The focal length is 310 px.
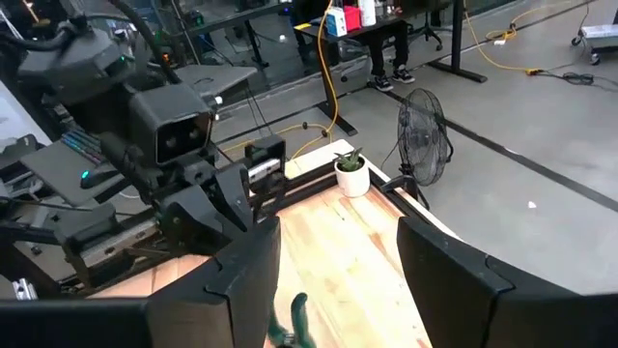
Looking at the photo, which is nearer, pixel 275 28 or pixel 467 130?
pixel 467 130

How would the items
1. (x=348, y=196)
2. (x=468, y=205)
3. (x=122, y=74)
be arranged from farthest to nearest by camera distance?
(x=468, y=205), (x=348, y=196), (x=122, y=74)

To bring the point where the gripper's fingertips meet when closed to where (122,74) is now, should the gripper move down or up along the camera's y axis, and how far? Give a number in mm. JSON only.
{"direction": "up", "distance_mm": 93}

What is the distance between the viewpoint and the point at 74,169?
1014mm

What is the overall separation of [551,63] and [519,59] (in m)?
0.278

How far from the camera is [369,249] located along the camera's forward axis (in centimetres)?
61.1

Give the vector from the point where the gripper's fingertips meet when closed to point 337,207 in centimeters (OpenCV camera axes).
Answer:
(4.1, 5.9, 61.6)

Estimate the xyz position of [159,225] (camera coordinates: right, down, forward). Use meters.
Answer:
(-0.112, 0.037, 0.224)

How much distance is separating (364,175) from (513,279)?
0.661 metres

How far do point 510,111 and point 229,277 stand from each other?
2.836 m

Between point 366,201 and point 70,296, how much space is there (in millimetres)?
667

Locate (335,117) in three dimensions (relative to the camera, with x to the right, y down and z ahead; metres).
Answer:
(0.184, -0.512, 2.859)

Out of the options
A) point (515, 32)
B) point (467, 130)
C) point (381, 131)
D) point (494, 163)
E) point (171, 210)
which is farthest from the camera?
point (515, 32)

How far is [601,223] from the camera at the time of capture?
1485mm

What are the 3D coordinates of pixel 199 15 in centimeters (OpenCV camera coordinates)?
(-123.6, -167.8, 330.6)

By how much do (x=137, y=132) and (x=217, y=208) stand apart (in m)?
0.080

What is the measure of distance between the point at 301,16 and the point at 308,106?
3.484 feet

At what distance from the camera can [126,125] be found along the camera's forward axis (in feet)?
0.838

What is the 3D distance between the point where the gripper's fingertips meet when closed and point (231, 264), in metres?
0.049

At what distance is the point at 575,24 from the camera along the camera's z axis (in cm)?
343.0

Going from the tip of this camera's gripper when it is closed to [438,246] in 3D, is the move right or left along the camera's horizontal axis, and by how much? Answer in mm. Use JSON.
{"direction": "right", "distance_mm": 21}

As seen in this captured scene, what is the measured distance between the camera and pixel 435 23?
3.893m

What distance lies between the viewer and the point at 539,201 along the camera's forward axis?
1665mm

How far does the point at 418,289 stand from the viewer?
0.296 ft

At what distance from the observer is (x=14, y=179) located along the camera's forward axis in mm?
2148

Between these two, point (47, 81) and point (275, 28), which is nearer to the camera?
point (47, 81)

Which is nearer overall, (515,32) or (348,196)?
(348,196)
